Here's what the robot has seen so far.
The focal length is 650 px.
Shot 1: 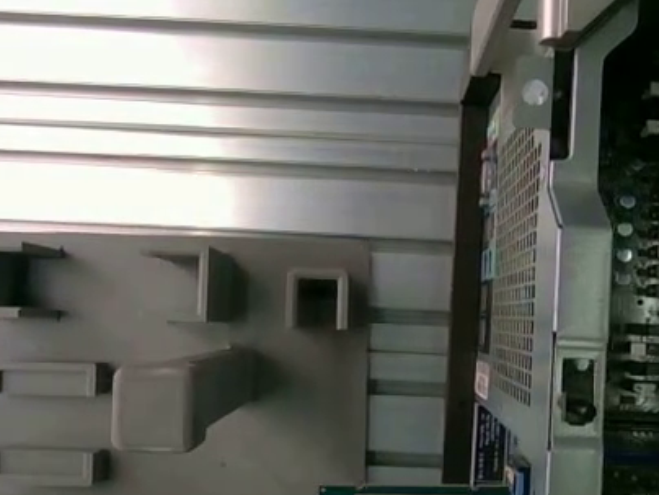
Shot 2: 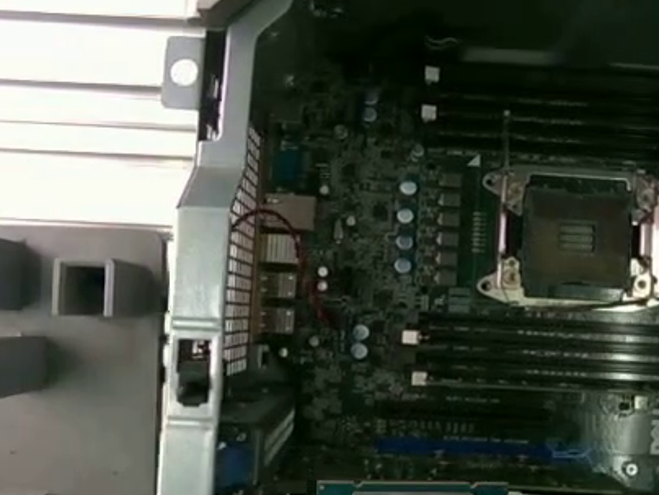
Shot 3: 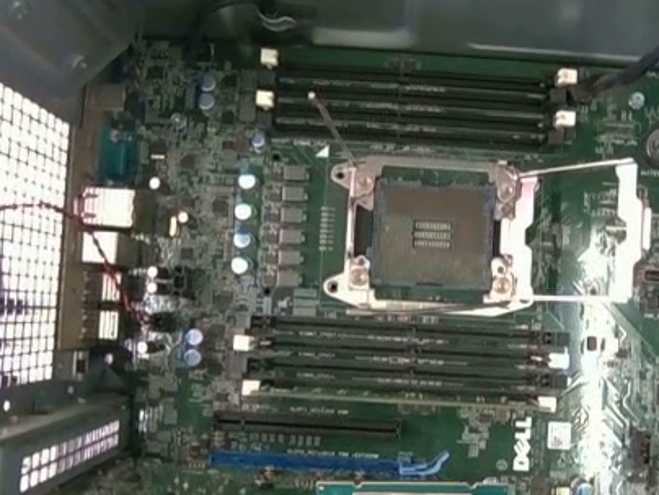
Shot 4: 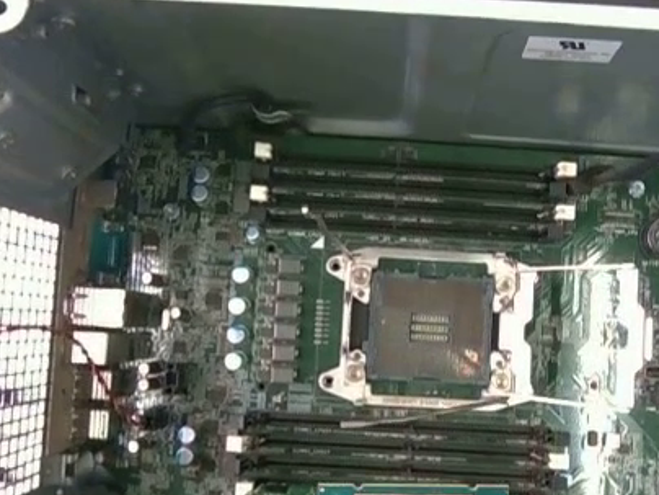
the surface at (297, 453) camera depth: 0.304 m
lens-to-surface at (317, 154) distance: 0.321 m
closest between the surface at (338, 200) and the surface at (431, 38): the surface at (431, 38)
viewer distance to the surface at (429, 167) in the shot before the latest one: 0.320 m
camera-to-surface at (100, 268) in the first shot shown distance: 0.370 m
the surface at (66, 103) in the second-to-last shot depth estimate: 0.291 m
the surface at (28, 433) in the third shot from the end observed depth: 0.364 m
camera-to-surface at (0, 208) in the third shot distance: 0.228 m
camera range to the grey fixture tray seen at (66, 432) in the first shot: 0.361 m
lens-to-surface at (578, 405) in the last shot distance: 0.298 m
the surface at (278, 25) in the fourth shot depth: 0.213 m
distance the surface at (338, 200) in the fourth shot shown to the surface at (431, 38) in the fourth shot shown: 0.118 m
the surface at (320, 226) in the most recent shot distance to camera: 0.317 m
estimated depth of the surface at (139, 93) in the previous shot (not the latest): 0.335 m
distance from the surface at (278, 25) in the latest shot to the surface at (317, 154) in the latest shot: 0.111 m
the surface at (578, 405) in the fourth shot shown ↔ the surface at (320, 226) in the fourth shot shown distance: 0.153 m
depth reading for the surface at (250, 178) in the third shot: 0.320 m
